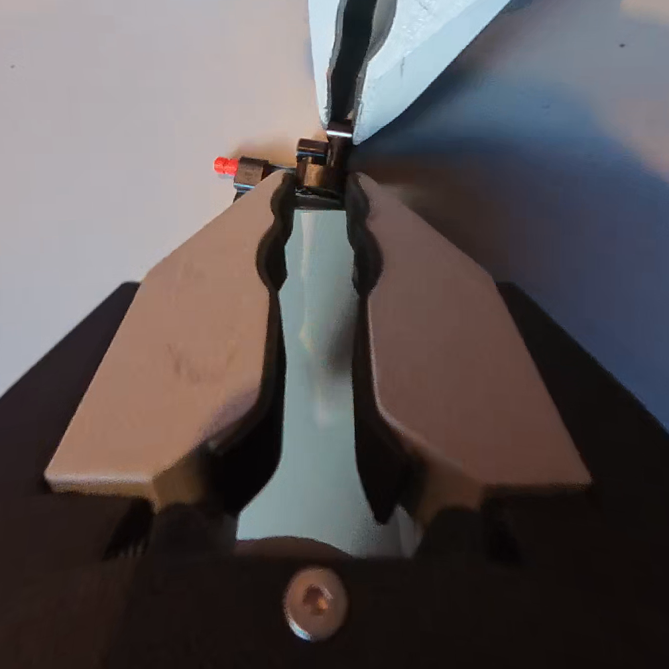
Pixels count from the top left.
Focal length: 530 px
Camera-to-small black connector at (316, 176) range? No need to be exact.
0.14 m.

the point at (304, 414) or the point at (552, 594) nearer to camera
The point at (552, 594).

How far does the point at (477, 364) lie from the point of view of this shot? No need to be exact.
0.08 m.

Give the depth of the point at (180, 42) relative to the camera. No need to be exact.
0.15 m.

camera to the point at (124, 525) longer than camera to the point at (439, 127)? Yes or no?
No.

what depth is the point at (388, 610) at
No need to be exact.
0.06 m.

